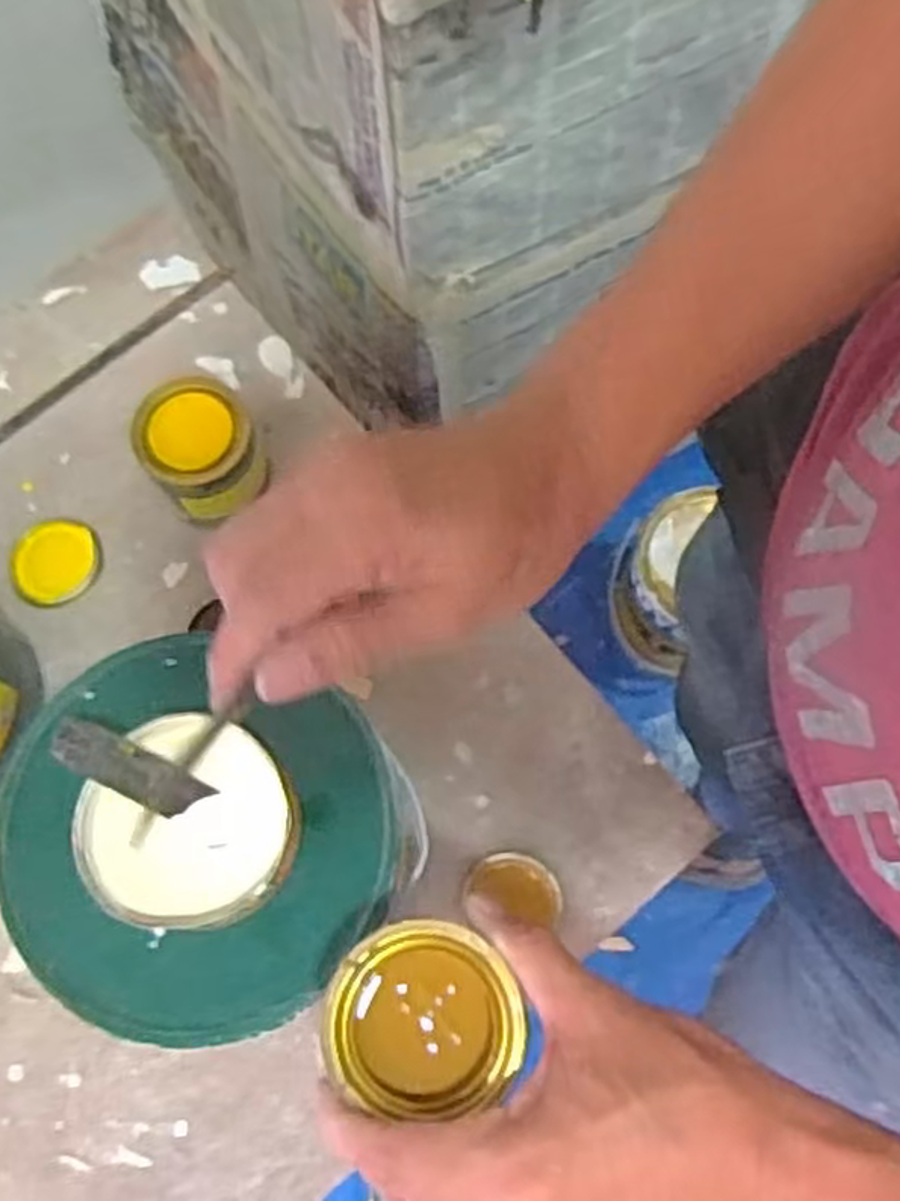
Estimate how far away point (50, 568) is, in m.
0.708
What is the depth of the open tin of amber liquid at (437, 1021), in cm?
40.1
